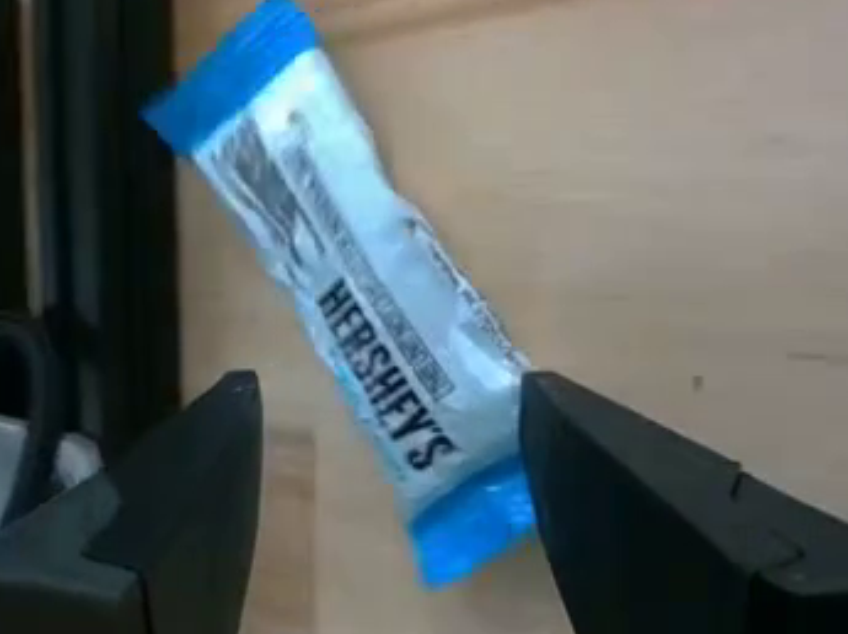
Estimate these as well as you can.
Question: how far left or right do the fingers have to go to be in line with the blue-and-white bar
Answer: Left by 0.6 centimetres

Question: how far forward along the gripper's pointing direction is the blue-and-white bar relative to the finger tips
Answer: Around 2.6 centimetres

